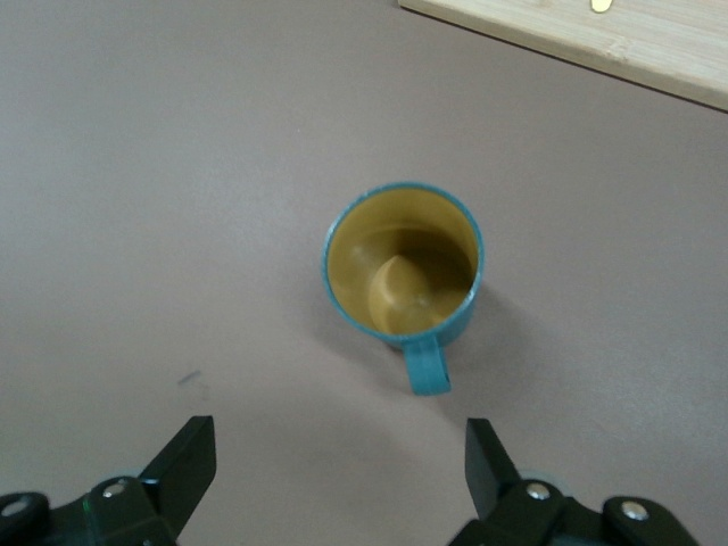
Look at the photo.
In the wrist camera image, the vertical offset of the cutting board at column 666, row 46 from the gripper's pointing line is 0.212 m up.
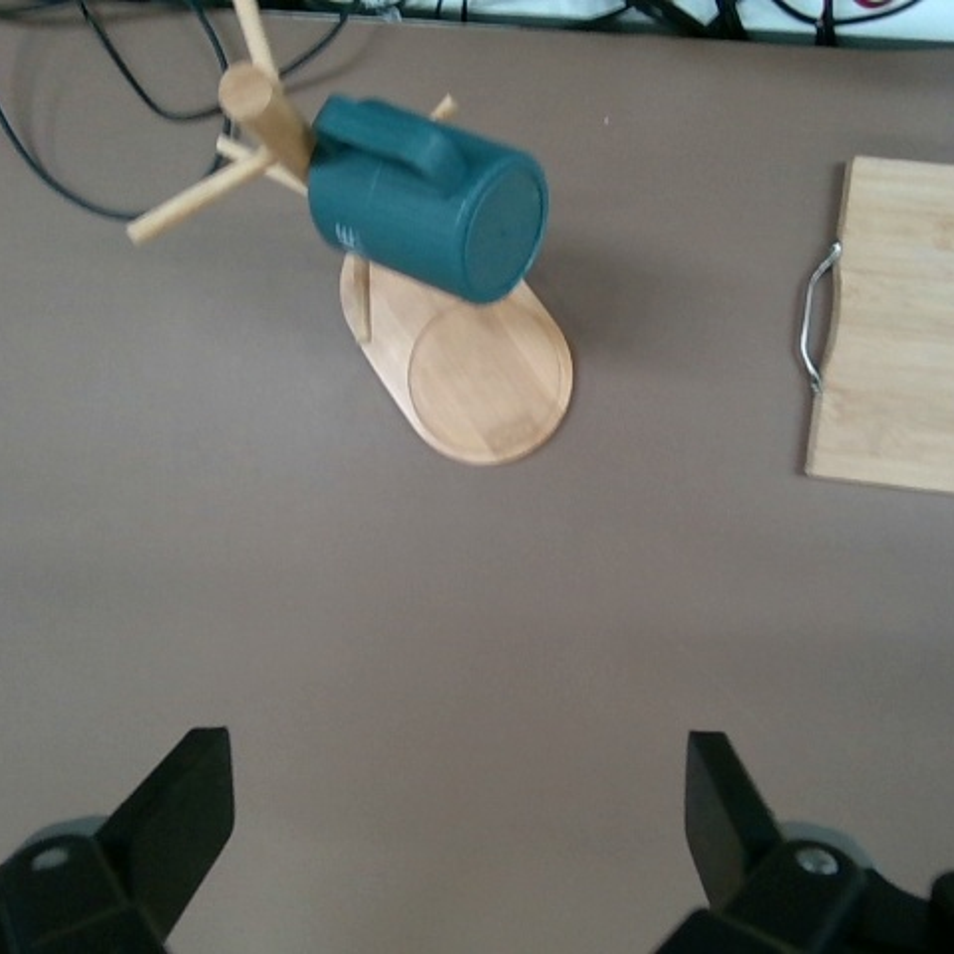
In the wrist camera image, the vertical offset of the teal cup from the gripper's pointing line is 0.175 m up.
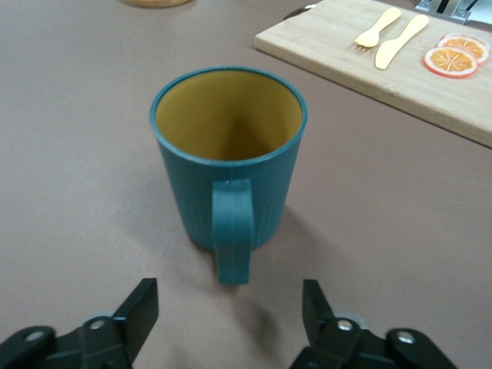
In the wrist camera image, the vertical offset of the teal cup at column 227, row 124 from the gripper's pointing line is 0.102 m up.
